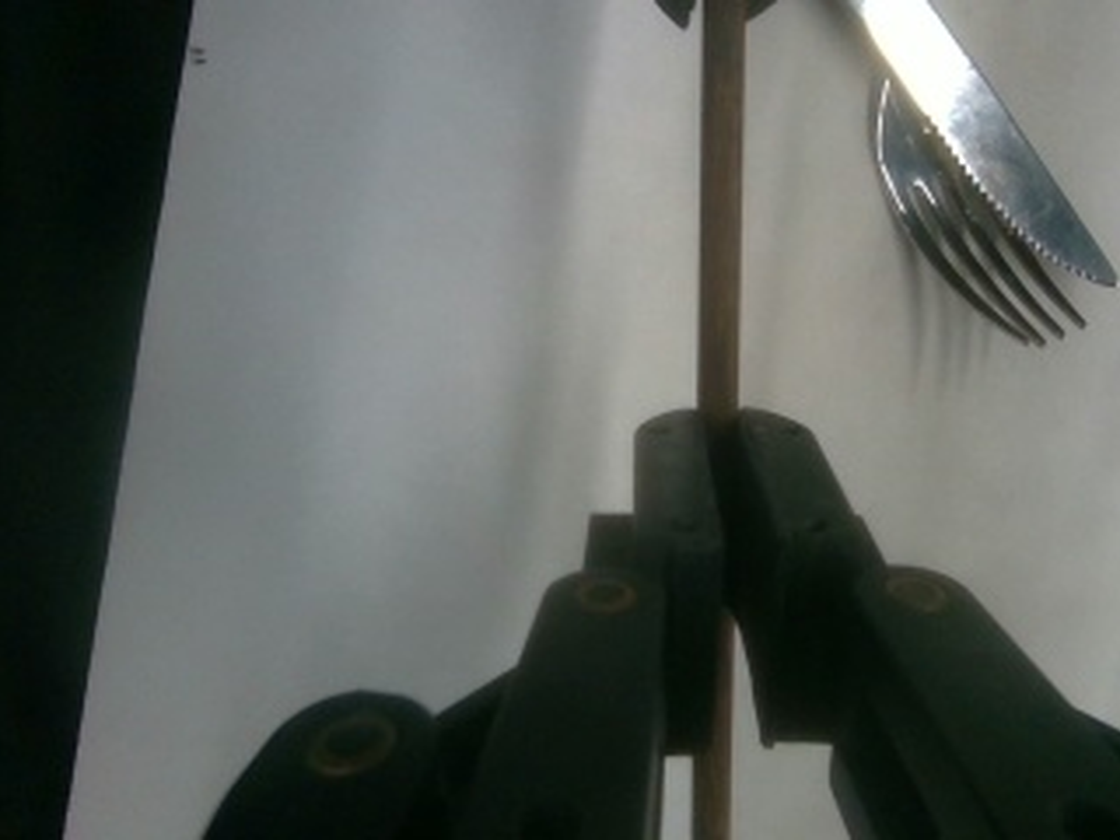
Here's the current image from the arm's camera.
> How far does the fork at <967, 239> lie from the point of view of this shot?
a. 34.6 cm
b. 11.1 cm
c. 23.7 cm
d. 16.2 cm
d. 16.2 cm
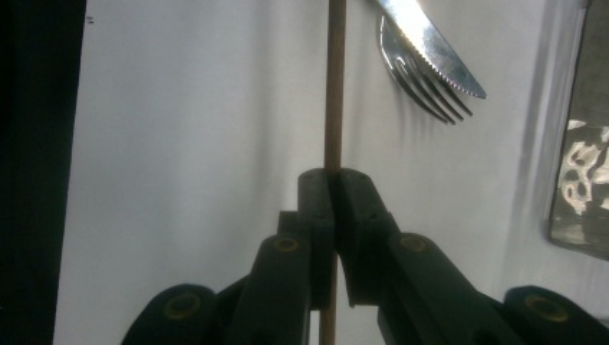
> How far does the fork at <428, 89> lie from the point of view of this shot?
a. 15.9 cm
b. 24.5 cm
a. 15.9 cm
